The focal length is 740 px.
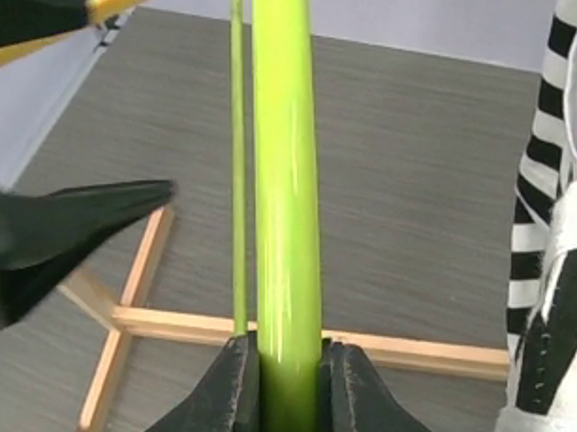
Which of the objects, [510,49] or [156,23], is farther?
[156,23]

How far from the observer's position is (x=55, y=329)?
0.745m

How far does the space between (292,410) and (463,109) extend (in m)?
0.670

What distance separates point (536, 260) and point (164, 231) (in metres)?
0.405

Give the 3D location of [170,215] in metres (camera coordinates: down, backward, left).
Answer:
(0.000, -0.778, 0.123)

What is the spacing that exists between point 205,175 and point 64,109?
0.754 feet

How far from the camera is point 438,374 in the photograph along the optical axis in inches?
24.26

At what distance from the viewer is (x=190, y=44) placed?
0.913 meters

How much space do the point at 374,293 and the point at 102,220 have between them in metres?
0.456

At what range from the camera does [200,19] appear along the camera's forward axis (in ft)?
3.060

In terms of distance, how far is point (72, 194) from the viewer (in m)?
0.230

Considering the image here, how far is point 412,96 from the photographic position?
78.2 cm

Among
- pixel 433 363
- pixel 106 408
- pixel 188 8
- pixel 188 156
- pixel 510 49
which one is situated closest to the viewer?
pixel 433 363

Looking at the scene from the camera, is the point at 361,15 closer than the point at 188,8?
Yes

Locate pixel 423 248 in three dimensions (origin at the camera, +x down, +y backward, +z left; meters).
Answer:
(0.031, -0.684, -0.127)

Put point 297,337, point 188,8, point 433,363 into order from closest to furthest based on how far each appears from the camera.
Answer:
point 297,337, point 433,363, point 188,8

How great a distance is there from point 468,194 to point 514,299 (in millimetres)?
213

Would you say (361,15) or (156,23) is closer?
(361,15)

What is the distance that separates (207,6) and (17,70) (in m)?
0.244

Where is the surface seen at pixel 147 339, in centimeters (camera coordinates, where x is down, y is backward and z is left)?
(12.0, -71.1, 13.6)

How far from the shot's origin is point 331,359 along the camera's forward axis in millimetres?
127

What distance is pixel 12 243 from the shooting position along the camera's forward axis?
211 millimetres

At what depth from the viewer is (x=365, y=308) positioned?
0.667 meters
